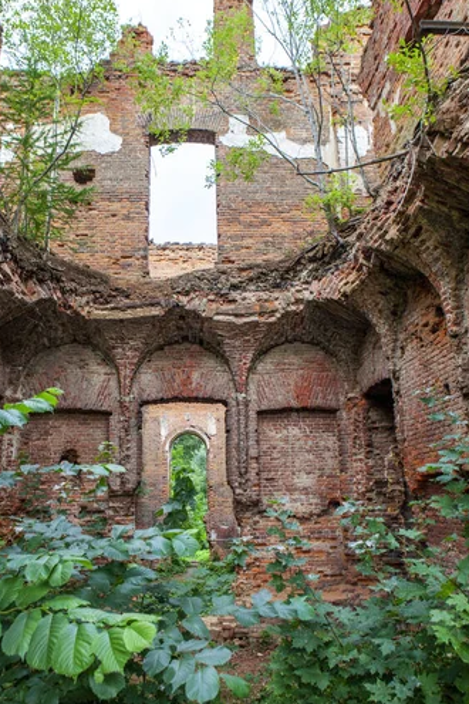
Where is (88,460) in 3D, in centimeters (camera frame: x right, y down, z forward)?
(-233, 172, 891)

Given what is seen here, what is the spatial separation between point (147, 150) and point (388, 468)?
7234 millimetres

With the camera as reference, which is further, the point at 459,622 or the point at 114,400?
the point at 114,400

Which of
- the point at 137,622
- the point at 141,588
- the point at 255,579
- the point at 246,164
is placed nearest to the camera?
the point at 137,622

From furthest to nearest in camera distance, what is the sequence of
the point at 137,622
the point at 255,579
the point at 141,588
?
the point at 255,579
the point at 141,588
the point at 137,622

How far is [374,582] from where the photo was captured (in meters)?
8.05

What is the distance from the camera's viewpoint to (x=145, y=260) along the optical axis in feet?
33.2

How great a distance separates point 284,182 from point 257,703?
27.5ft

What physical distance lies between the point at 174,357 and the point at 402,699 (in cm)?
663

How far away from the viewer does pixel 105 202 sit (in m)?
10.4

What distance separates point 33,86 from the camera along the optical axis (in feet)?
28.8

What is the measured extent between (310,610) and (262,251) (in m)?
8.19

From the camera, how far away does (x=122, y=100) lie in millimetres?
10897

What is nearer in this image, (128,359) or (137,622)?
(137,622)

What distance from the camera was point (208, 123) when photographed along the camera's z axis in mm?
10813

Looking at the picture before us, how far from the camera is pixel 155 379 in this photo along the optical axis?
9158 millimetres

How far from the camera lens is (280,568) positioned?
3481mm

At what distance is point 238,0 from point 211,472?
36.7 ft

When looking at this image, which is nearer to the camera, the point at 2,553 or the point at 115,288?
the point at 2,553

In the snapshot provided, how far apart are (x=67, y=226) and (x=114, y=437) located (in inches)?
161

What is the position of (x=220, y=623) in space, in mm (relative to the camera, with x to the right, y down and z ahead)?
(-181, 3563, 7447)

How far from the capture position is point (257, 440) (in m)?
8.95

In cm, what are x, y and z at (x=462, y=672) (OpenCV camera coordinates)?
(122, 171, 308)
